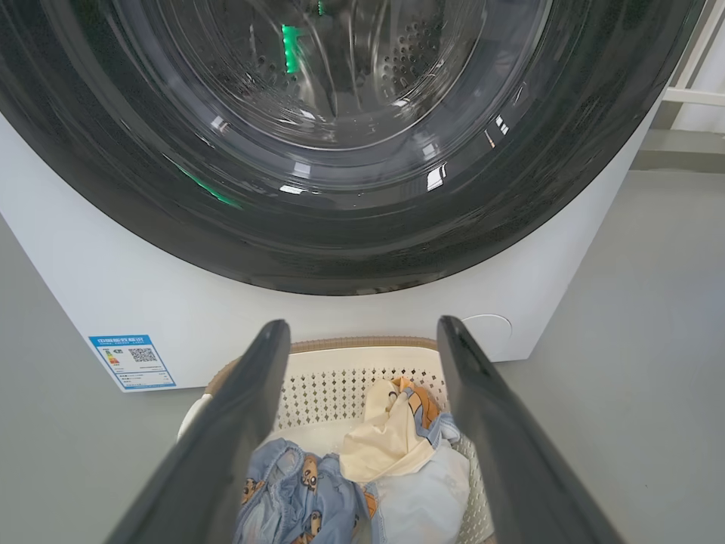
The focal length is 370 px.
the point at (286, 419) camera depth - 0.463 m
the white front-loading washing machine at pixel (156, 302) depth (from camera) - 0.384 m
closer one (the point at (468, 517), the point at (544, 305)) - The point at (468, 517)
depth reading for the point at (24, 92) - 0.225 m
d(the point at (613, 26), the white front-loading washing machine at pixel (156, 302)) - 0.446 m
